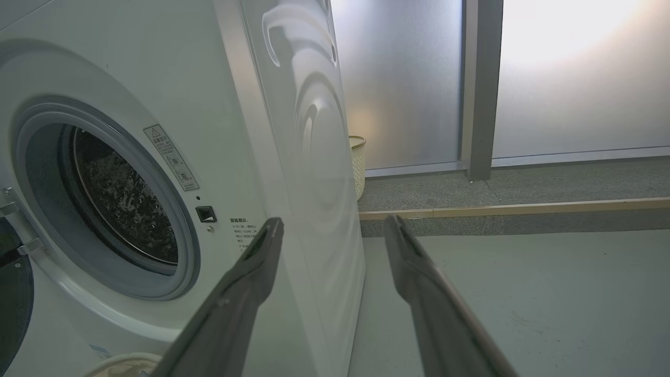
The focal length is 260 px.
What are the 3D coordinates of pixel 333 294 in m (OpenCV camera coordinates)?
(0.002, 0.206, 0.490)

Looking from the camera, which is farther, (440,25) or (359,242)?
(440,25)

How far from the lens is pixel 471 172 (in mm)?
1092

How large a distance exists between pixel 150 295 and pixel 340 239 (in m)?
0.358

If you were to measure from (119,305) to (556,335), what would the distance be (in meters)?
0.940

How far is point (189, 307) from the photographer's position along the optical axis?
42.1 cm

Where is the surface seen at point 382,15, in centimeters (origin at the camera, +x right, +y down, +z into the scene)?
(20.5, -69.7, 104.7)

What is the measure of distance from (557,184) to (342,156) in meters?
0.932

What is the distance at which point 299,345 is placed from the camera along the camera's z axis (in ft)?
1.193

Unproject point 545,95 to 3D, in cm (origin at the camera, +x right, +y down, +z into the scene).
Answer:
(87.2, -36.8, 102.4)

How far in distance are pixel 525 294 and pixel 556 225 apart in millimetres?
353

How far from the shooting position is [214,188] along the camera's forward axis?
0.922 feet

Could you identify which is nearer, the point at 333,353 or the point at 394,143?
the point at 333,353

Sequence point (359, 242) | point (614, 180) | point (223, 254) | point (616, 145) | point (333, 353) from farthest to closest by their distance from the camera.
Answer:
1. point (616, 145)
2. point (614, 180)
3. point (359, 242)
4. point (333, 353)
5. point (223, 254)

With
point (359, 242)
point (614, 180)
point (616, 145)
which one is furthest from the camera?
point (616, 145)

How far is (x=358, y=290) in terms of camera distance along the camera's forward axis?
729 mm

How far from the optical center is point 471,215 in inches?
36.90

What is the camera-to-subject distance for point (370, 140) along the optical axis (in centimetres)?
128.2

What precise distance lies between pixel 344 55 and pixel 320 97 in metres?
0.811

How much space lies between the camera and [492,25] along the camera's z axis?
880 millimetres

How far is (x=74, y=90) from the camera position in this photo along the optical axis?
0.949 feet

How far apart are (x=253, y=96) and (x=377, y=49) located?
1025 millimetres
